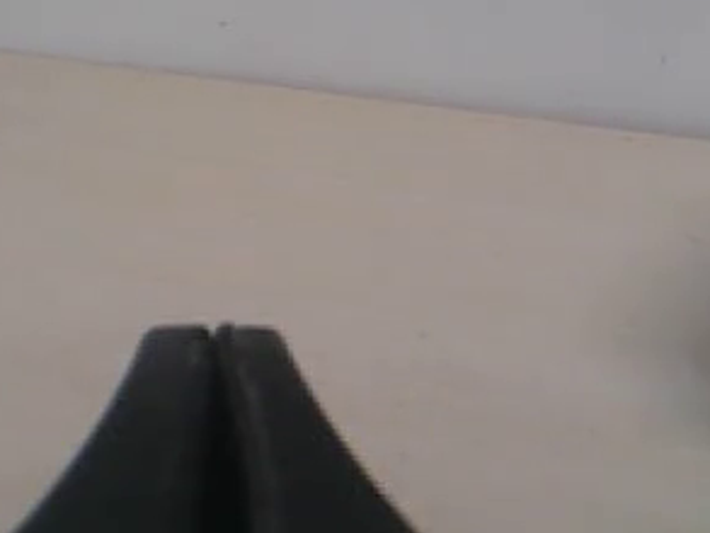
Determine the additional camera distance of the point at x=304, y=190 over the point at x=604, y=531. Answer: 15.8 centimeters
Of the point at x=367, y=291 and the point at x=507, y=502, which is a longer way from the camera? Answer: The point at x=367, y=291
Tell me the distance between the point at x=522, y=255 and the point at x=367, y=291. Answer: 8.6 centimeters
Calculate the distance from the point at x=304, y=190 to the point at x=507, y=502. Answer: 20.7 centimeters
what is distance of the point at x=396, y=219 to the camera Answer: 58.1 centimeters
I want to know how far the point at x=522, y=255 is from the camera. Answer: 57.0 centimeters
